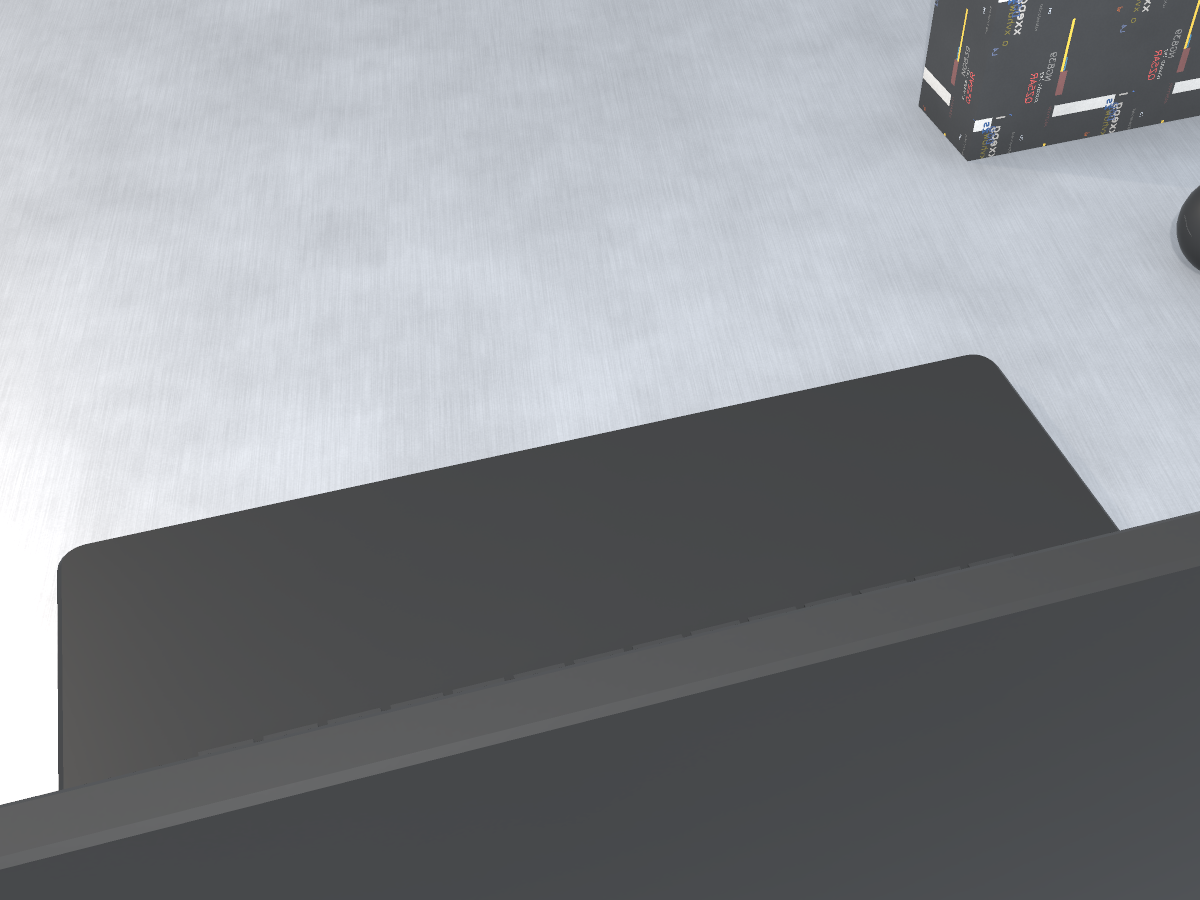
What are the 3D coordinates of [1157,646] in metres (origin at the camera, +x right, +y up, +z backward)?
(0.079, -0.028, -0.195)

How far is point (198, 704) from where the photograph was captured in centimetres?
41.6

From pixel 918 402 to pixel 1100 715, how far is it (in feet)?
0.995

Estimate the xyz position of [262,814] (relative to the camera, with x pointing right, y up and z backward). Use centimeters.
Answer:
(-3.9, -4.2, -16.0)

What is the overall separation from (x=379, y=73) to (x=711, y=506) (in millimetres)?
348

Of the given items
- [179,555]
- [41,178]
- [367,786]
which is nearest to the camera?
[367,786]

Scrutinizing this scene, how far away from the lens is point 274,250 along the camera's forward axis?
1.959 ft

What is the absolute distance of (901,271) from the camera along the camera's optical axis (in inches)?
22.73

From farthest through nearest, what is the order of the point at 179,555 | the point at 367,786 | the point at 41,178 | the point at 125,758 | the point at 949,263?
the point at 41,178 > the point at 949,263 > the point at 179,555 > the point at 125,758 > the point at 367,786

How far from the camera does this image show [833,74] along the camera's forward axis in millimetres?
691

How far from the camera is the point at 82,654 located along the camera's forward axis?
16.96 inches

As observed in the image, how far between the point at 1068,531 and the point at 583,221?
256 millimetres

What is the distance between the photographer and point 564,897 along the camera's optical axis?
0.667 feet

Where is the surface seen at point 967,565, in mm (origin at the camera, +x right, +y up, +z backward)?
(120, -38, -448)

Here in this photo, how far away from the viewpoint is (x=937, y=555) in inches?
17.78

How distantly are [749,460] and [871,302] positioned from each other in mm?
117

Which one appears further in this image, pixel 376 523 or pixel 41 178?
pixel 41 178

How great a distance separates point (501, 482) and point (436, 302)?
4.73 inches

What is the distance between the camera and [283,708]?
0.415 m

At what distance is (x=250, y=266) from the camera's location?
58.9cm

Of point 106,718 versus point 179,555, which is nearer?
point 106,718

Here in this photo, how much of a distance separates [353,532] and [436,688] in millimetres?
72

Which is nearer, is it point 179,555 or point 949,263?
point 179,555
